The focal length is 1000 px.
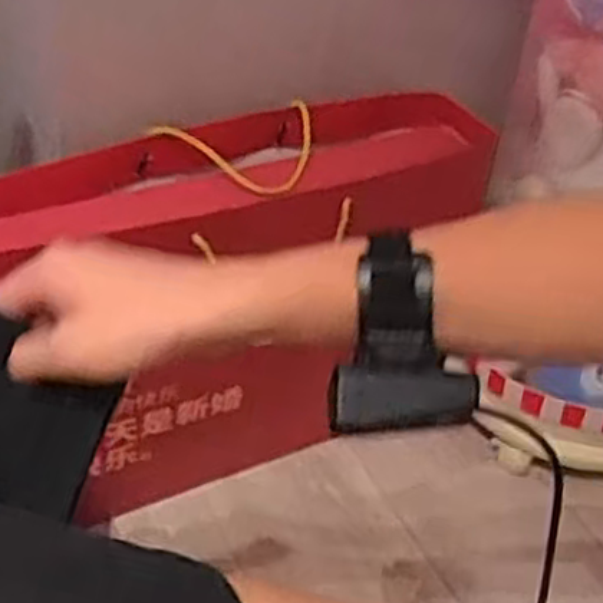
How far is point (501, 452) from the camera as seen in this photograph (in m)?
1.113

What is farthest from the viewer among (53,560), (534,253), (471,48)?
(471,48)

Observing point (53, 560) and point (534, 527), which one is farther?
point (534, 527)

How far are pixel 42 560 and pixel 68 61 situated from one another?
0.833 meters

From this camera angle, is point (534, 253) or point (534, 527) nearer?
point (534, 253)

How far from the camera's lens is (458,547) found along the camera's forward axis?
103.4 centimetres

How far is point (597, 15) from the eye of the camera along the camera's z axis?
2.656 feet

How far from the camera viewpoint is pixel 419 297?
0.481 meters

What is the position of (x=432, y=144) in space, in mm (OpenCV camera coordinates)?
(132, -157, 987)

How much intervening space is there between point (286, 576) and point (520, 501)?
258 mm

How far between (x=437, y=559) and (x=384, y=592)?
2.66 inches

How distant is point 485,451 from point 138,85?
0.580m

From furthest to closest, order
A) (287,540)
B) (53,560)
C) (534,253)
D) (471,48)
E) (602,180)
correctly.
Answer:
1. (471,48)
2. (287,540)
3. (602,180)
4. (534,253)
5. (53,560)

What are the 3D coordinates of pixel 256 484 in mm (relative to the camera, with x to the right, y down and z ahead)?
(-47, 189, 1060)

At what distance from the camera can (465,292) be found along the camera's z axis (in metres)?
0.481

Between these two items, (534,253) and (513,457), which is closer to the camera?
(534,253)

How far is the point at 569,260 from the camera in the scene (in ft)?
1.545

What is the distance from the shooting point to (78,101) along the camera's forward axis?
116.3cm

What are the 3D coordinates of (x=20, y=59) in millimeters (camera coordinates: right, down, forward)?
(-315, -272, 1106)

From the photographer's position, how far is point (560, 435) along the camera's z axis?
109.7 cm

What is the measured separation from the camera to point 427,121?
98.5 cm

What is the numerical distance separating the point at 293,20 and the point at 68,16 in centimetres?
25.2

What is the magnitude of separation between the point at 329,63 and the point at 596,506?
59.1 cm
